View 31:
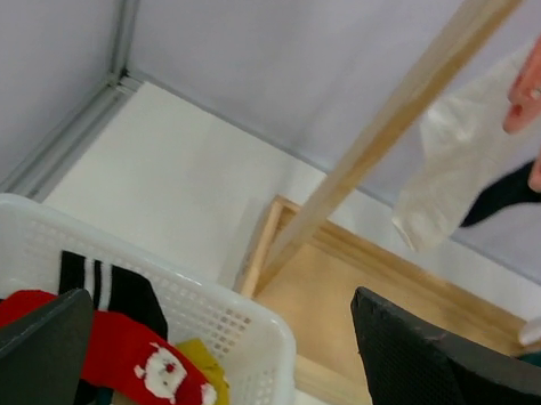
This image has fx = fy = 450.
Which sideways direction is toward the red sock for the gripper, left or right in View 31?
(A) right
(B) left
(B) left

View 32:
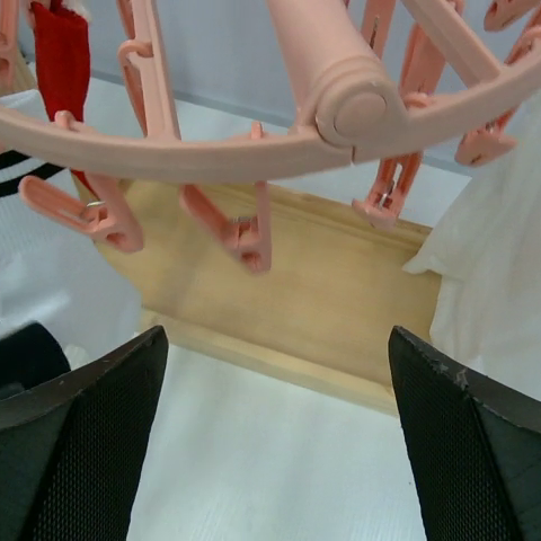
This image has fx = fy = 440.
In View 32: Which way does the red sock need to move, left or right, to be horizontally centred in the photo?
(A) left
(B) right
(B) right

